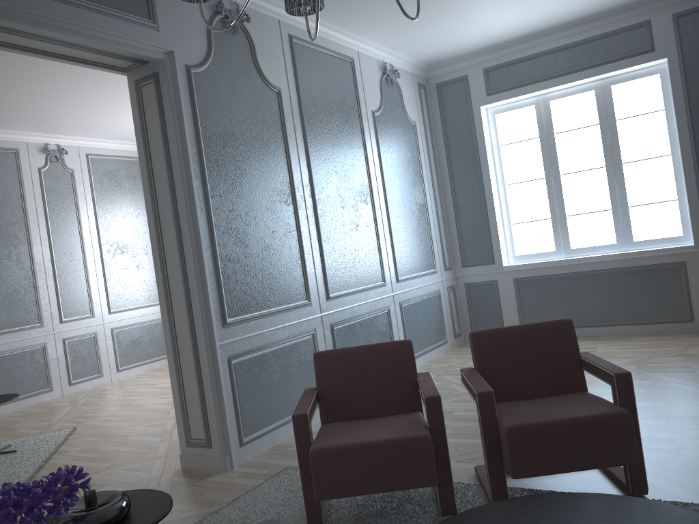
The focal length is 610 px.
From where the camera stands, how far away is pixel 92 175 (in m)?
6.88

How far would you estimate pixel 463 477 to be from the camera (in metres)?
2.64

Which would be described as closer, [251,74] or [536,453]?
[536,453]

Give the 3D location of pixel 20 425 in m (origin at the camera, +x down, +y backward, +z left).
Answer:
(1.47, -5.10, 2.78)

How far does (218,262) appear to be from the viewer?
3287 millimetres

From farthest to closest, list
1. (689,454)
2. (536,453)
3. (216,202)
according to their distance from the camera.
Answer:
(216,202) → (689,454) → (536,453)

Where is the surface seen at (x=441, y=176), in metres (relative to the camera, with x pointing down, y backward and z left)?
(-0.75, -6.06, -0.92)

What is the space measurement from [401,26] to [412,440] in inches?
140

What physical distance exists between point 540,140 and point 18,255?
5236 millimetres

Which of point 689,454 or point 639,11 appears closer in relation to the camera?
point 689,454

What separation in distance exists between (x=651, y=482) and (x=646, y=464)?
0.18 m

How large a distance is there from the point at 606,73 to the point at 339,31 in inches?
92.7

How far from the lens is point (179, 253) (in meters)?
3.21

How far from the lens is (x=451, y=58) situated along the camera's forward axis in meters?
5.78

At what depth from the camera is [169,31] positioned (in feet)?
10.5

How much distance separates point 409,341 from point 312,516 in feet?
2.71

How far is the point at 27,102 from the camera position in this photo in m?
5.28

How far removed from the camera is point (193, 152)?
325 cm

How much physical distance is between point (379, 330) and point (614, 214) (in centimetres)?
244

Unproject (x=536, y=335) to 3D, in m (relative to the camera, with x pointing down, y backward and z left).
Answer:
(0.36, -2.61, -0.81)

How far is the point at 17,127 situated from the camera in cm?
601

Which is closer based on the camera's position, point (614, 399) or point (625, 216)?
point (614, 399)

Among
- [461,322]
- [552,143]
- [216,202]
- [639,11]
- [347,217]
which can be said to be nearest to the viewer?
[216,202]
